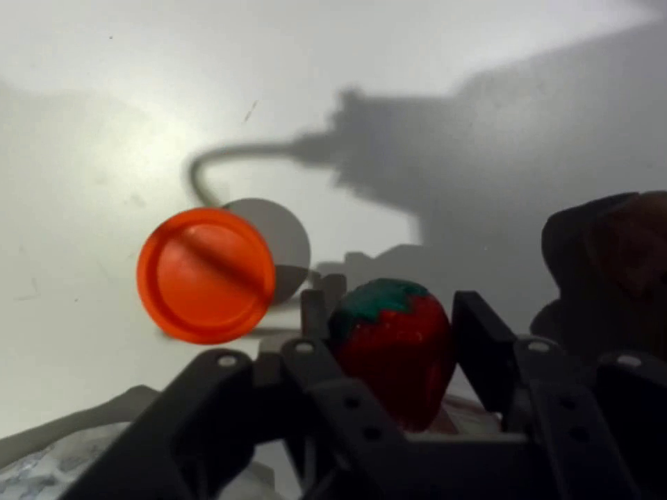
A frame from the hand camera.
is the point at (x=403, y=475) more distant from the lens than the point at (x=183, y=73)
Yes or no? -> No.
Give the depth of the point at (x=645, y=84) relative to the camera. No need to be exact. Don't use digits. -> Two hundred thirty-six millimetres.
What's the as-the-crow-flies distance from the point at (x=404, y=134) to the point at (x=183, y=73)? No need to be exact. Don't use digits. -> One hundred two millimetres.
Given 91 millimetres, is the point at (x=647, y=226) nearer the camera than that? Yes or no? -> No.
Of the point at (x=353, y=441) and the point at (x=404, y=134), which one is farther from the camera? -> The point at (x=404, y=134).
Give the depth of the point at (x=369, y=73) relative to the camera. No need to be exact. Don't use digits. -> Two hundred twenty-seven millimetres.
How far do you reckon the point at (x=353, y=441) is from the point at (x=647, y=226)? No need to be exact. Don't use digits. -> One hundred eighty-two millimetres.
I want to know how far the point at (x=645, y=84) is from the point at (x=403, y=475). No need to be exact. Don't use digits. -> Two hundred thirty-one millimetres.
